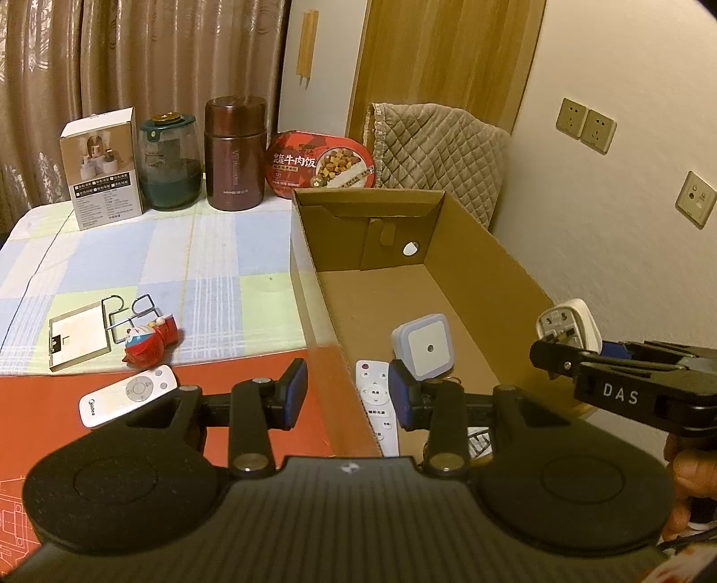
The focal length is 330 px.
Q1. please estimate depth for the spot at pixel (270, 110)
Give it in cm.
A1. 128.3 cm

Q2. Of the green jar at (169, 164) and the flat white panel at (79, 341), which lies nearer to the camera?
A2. The flat white panel

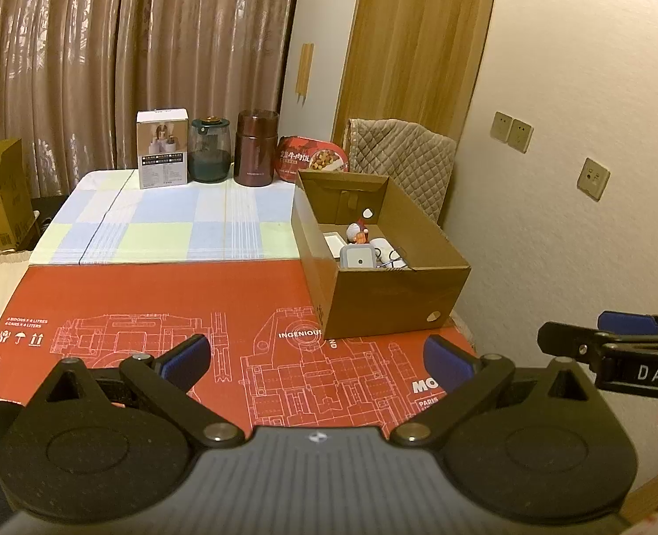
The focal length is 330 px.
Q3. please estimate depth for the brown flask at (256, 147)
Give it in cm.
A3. 78.6 cm

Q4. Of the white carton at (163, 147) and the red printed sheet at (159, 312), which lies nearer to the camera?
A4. The red printed sheet

